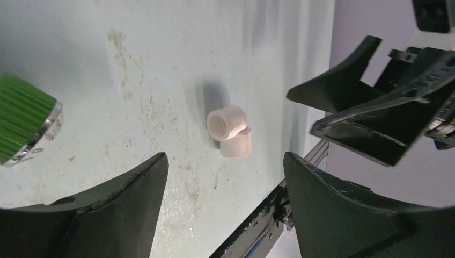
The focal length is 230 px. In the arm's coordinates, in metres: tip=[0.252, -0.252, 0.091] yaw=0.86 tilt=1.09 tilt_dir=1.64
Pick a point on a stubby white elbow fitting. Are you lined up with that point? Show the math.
Stubby white elbow fitting: at (226, 119)
Where the gripper would land if it went straight down: (148, 138)
Offset right in the image ≈ 0.073 m
Offset up in the image ≈ 0.009 m
Image right, in the arm's axes = (cos(yaw), sin(yaw)) = (cos(0.86), sin(0.86)) = (0.652, 0.758)
Image up, in the arm's axes = (-sin(yaw), cos(yaw)) = (-0.758, 0.652)
Move = offset right × image right + offset up × image up = 0.073 × (0.652, 0.758) + 0.009 × (-0.758, 0.652) = (0.041, 0.061) m
New position = tip + move = (0.252, -0.252) + (0.041, 0.061) = (0.293, -0.191) m
Distance to move = √(0.041² + 0.061²) = 0.073 m
Lined up (within 0.02 m)? 0.073 ≥ 0.02, so no
